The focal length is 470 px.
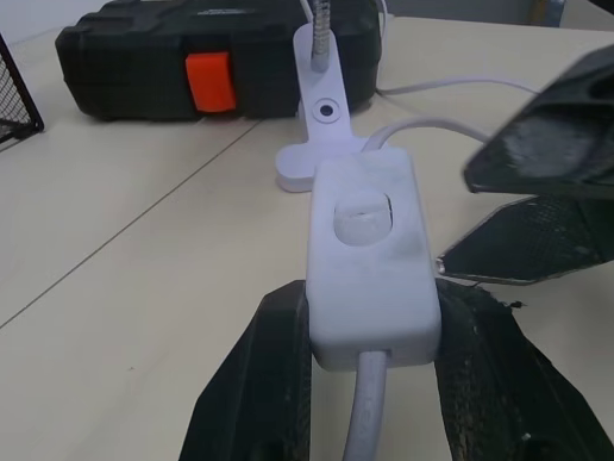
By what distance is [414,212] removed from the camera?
0.095 metres

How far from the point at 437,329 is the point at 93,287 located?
19.7 cm

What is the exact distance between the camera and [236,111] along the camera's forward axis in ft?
1.248

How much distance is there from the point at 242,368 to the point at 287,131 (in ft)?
1.001

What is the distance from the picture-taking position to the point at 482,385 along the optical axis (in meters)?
0.065

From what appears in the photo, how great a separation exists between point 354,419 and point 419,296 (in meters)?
0.024

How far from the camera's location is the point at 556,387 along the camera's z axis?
6.2cm

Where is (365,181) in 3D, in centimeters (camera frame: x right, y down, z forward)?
(1.3, -1.1, 10.5)

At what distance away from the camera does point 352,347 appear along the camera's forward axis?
82mm

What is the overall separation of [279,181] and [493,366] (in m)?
0.239

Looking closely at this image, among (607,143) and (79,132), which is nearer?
(607,143)

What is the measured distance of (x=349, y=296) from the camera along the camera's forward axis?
85mm

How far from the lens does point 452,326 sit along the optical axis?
0.253 ft

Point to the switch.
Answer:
[369, 250]

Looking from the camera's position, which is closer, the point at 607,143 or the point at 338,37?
the point at 607,143

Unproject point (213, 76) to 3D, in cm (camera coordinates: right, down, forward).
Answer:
(-6.9, -11.3, 35.7)

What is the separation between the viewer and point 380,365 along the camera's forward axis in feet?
0.268

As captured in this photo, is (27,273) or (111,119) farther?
(111,119)
